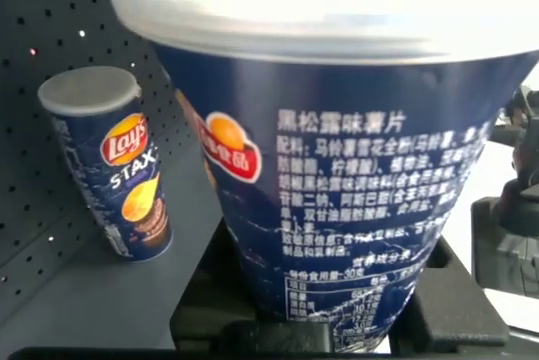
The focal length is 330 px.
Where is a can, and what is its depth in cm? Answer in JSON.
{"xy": [89, 96], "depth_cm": 25.3}
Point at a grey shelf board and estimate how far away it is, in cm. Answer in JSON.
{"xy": [103, 306], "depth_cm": 33.2}
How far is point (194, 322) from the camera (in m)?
0.069
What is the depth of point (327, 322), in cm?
6.8
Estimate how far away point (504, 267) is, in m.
0.436
